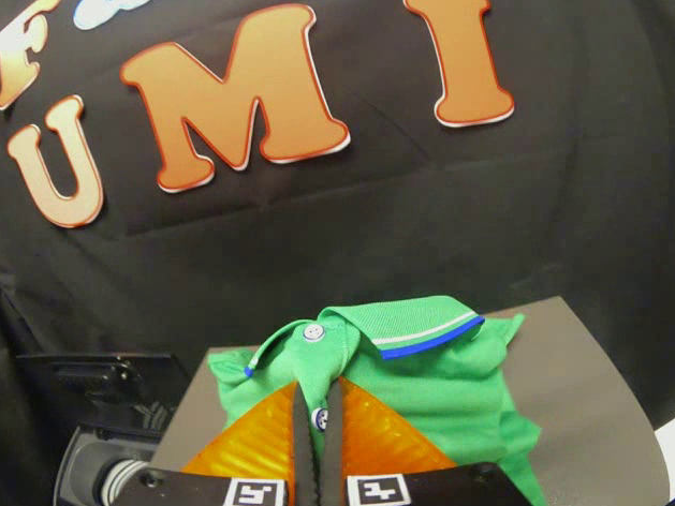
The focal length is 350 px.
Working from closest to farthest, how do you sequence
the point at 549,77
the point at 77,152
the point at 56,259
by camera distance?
the point at 549,77
the point at 77,152
the point at 56,259

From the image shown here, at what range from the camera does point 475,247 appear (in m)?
0.667

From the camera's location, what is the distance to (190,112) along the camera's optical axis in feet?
1.746

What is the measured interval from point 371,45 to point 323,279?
0.524 metres

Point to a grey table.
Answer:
(587,402)

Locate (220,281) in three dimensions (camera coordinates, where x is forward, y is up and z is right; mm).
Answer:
(719, -73, -252)

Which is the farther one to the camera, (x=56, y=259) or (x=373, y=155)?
(x=56, y=259)

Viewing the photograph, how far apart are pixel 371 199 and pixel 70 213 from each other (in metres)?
0.701

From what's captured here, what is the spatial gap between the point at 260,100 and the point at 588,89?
0.662m

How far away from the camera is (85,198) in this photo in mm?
620

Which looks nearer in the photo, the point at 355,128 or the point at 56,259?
the point at 355,128

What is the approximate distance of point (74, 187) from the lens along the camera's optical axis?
604mm

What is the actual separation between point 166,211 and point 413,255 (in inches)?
20.06

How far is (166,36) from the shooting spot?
0.457 metres

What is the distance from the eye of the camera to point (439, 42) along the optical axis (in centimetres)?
47.1

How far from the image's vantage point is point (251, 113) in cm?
53.9

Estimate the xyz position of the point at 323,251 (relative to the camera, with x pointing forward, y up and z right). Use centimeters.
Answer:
(67.8, 0.3, -2.7)

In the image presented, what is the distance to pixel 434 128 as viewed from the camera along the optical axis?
0.552 metres
